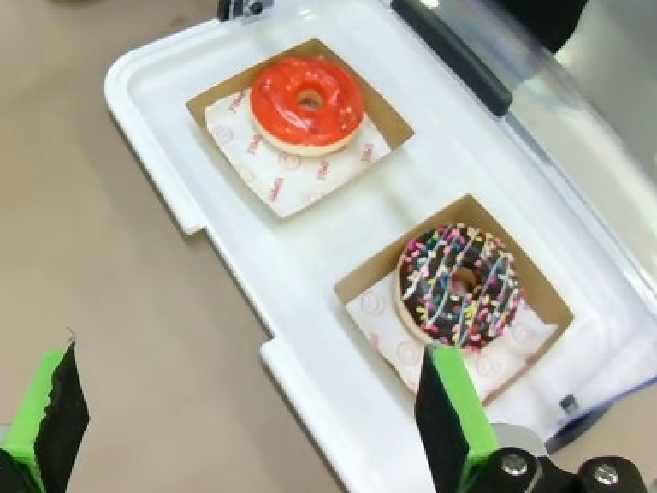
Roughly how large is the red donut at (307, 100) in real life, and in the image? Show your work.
Real size ~ 9.2 cm
Opposite edges: (250, 106), (363, 106)
Size in pixels = 363 - 250 = 113 px
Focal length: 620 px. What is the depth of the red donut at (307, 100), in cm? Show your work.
Distance = focal length * real size / size in pixels = 620 * 9.2 / 113 = 50.5 cm
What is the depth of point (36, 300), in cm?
43.8
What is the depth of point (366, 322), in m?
0.416
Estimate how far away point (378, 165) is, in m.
0.505
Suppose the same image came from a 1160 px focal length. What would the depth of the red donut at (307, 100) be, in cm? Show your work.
Distance = focal length * real size / size in pixels = 1160 * 9.2 / 113 = 94.4 cm
